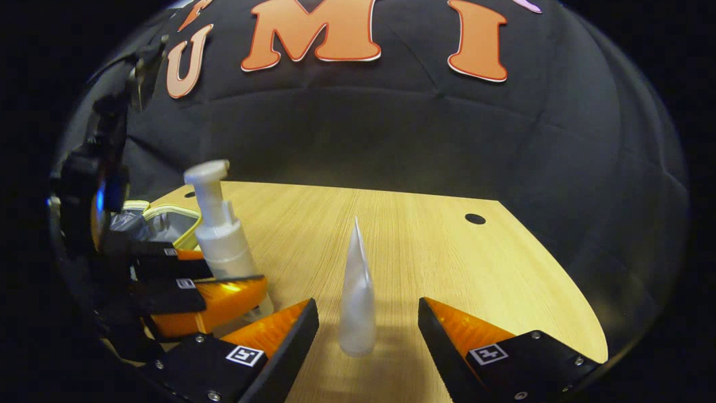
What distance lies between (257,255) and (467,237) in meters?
0.40

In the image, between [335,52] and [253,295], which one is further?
[335,52]

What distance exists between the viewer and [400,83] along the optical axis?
42.4cm

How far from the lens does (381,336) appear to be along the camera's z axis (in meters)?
0.20

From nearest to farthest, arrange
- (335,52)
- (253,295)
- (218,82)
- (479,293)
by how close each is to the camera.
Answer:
(253,295)
(479,293)
(335,52)
(218,82)

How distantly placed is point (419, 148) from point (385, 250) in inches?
12.19

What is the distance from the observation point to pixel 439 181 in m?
0.56

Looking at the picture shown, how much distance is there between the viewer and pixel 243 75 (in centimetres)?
43.4

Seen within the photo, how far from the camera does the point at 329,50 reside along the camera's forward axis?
0.39 meters

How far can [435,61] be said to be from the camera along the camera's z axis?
1.234 feet

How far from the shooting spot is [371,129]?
0.50 metres

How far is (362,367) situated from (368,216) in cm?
34.6

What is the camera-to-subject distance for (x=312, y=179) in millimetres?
610

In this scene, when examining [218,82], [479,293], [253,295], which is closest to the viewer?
[253,295]

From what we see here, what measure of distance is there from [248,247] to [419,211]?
15.88 inches

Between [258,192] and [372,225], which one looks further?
[258,192]

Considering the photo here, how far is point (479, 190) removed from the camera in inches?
21.87

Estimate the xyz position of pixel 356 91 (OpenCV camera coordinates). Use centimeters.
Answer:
(-0.4, -29.4, 44.9)

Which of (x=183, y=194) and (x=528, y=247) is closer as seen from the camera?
(x=528, y=247)

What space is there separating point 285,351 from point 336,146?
1.720 feet

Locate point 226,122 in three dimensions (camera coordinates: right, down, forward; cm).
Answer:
(-39.2, -27.0, 51.9)

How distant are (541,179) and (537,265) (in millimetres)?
356

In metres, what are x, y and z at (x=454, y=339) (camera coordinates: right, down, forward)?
(0.049, 0.080, 0.081)
